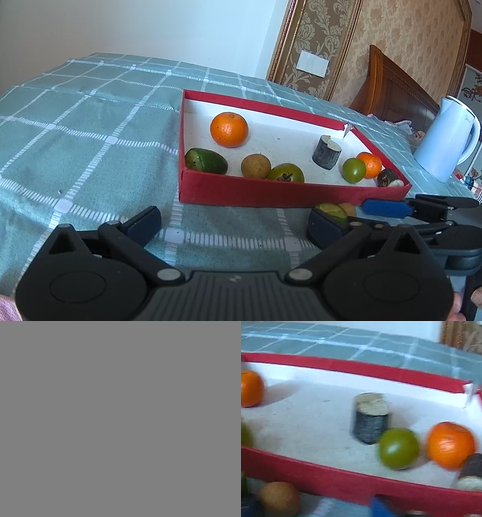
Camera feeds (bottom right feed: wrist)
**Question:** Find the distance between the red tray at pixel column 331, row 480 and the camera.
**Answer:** 16.2 centimeters

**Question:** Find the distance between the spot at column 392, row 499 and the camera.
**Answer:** 16.2 centimeters

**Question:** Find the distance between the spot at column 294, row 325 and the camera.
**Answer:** 66.8 centimeters

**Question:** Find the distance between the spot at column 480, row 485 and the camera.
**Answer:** 16.0 centimeters

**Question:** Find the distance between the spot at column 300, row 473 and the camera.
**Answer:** 16.4 centimeters

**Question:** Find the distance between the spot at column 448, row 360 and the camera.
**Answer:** 50.5 centimeters

